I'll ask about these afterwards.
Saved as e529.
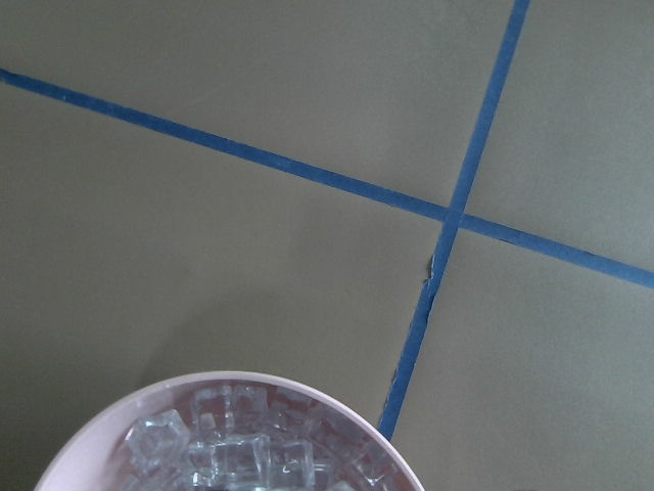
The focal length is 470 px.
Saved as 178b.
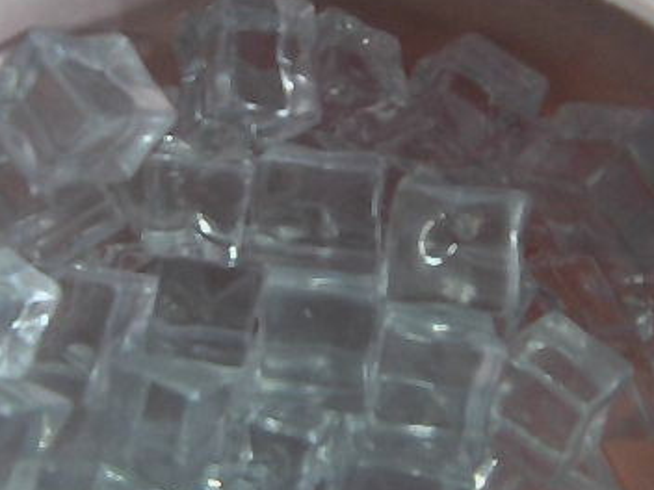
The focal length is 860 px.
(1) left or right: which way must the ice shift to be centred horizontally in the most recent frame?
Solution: right
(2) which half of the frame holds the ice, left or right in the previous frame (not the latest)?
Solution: left
